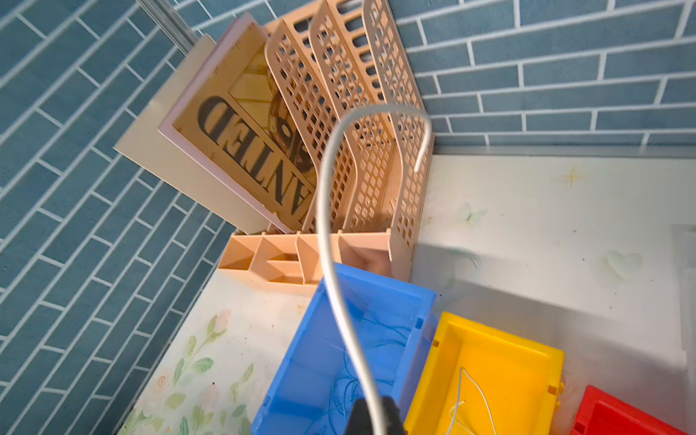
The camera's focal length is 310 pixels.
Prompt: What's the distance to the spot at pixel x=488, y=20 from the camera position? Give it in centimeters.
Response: Roughly 39.7 centimeters.

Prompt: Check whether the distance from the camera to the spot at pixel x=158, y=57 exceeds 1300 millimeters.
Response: No

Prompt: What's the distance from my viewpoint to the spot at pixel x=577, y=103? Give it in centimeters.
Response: 42.2 centimeters.

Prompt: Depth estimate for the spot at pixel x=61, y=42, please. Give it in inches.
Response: Its depth is about 21.4 inches.

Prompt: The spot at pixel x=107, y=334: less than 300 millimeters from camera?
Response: No

